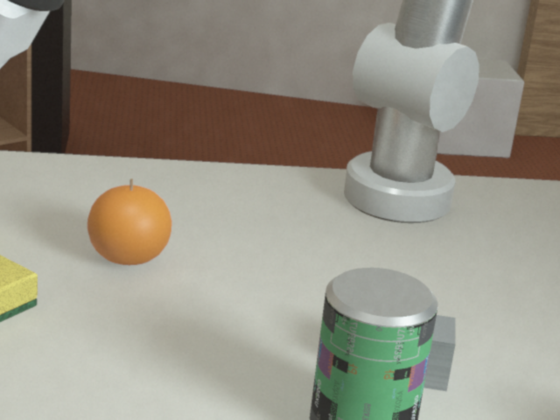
Q: Depth of the can @ (373, 346) from the viewer, in meters? Digits only.
A: 0.704
Q: is the surface at (456, 122) behind the surface at (395, 332) depth-wise
A: Yes
Q: Is it the case that the surface at (312, 361) lies farther from the camera than the surface at (539, 288)?
A: No
Q: Say how much deeper the surface at (451, 241) sits than the surface at (404, 364). Report lengths in meters. Digits only.
A: 0.350
Q: How far from the camera would you say the surface at (409, 126) is, in meters? Digits only.
A: 1.068
Q: What's the spatial distance between the surface at (312, 361) and the surface at (409, 126), in meters? Digits only.
A: 0.311
